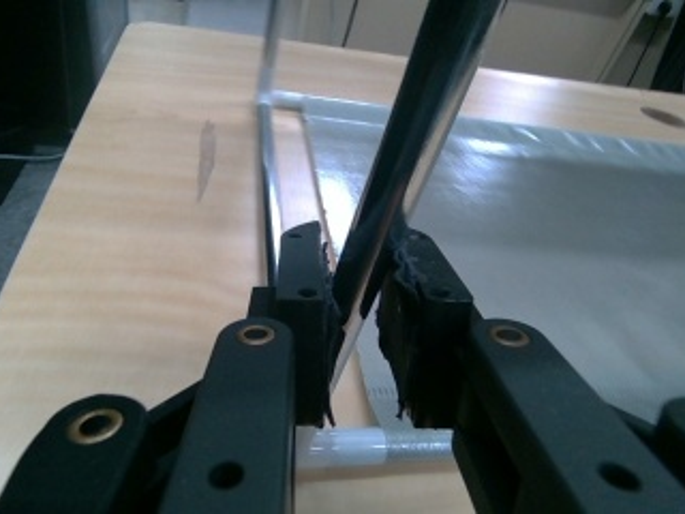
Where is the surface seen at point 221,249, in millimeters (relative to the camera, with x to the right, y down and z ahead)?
(-56, -3, 211)

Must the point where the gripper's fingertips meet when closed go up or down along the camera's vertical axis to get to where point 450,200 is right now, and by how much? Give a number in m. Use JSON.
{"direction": "up", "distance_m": 0.042}

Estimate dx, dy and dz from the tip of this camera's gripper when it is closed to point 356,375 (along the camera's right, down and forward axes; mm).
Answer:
(4, 37, 62)

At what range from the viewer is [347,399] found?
0.549 feet

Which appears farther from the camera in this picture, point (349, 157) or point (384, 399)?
point (349, 157)

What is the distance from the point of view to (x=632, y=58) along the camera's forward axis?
5.768ft

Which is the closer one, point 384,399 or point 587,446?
point 587,446

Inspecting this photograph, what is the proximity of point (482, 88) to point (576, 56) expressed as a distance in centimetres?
154.3

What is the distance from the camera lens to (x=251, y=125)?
0.310 metres

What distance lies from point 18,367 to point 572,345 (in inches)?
8.76

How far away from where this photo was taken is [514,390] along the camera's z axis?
0.064 m

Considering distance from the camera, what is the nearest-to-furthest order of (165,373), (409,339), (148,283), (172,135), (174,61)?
1. (409,339)
2. (165,373)
3. (148,283)
4. (172,135)
5. (174,61)

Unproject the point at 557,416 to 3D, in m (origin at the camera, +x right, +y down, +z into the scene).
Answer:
(0.026, 0.020, 0.059)

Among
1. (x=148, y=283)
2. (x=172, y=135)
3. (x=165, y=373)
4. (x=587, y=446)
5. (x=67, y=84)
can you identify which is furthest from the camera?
(x=67, y=84)

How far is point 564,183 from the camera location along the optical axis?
0.341m

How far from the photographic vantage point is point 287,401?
0.060m

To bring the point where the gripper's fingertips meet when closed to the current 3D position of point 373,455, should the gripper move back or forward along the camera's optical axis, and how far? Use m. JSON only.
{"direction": "forward", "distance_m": 0.037}

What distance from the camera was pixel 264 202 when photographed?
0.246 meters

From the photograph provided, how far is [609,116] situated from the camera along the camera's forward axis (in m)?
0.488

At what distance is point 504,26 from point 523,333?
1.791m

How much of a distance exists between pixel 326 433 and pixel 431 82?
0.379ft

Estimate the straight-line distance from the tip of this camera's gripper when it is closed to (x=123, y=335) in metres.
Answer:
0.098

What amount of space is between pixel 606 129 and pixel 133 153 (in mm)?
422

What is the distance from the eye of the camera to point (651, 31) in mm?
1697

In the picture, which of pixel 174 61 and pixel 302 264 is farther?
pixel 174 61

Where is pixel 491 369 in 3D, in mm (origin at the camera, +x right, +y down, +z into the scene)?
(21, 16, 69)

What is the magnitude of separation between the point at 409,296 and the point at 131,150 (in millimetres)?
226
